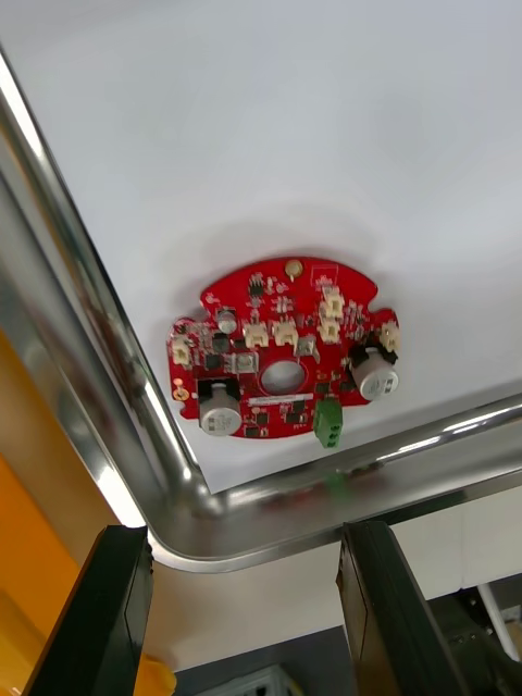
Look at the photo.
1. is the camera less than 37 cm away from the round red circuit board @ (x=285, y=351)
yes
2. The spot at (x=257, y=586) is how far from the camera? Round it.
25 cm
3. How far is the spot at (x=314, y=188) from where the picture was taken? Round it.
15 cm
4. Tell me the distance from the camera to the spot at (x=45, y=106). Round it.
13 cm
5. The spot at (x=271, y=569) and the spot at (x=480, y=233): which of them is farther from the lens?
the spot at (x=271, y=569)
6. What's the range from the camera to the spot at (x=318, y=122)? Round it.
14 cm
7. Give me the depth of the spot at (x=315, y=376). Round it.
18 cm
